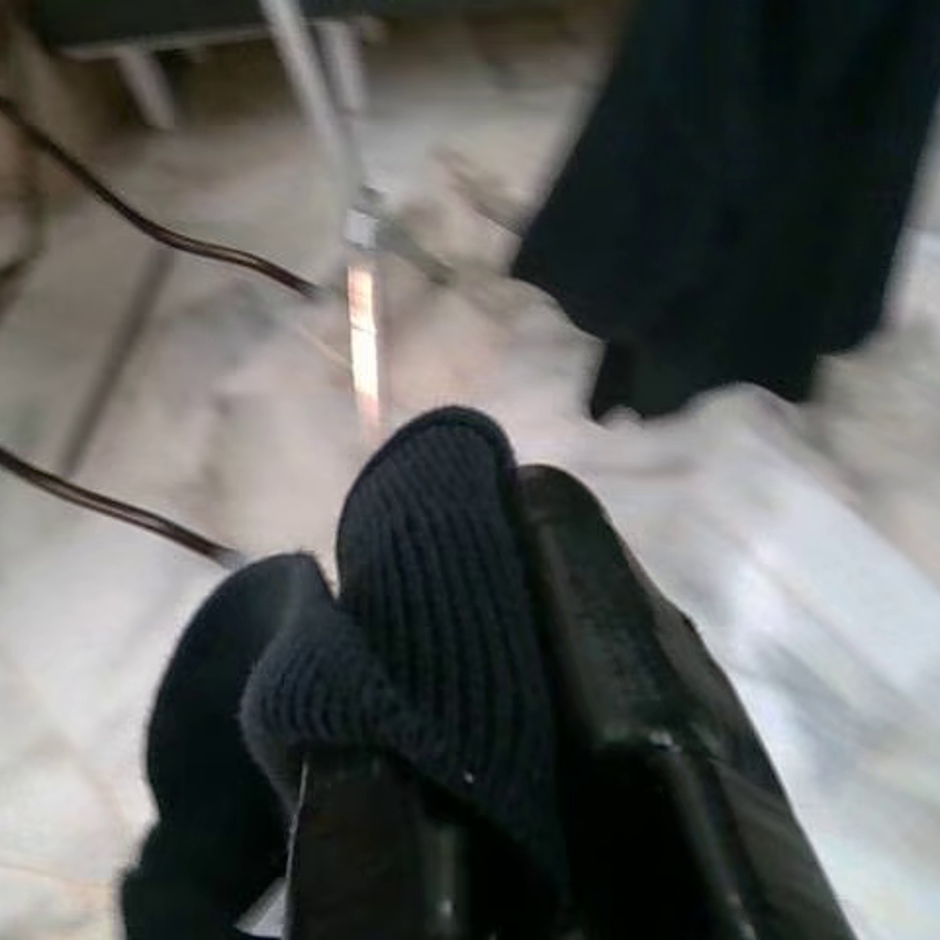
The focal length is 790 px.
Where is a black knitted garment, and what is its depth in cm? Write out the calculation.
Position in the image: (422, 670)
Edges: (248, 688), (538, 644)
Size in the image = √((538 - 248)² + (688 - 644)²) = 293 px
True size ≈ 2.4 cm
Depth = focal length · true size / size in the image = 790 · 2.4 / 293 = 6.5 cm
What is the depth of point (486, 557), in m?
0.066
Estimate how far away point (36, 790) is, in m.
0.844
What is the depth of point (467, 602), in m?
0.063
